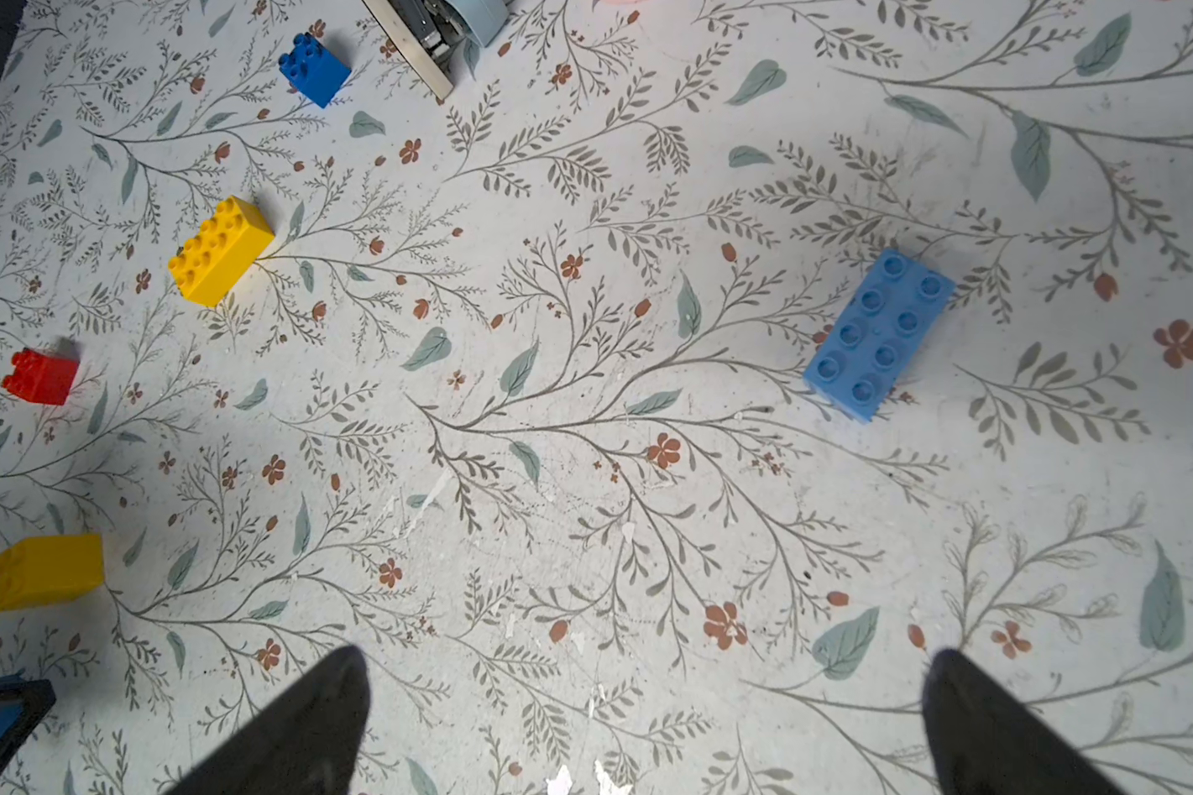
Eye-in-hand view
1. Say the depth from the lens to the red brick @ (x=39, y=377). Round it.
roughly 39 centimeters
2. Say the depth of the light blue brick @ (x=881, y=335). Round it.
roughly 24 centimeters
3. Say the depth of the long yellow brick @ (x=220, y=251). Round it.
roughly 36 centimeters
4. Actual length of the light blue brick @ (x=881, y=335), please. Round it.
roughly 7 centimeters
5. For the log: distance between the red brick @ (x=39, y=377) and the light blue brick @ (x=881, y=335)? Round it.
roughly 55 centimeters
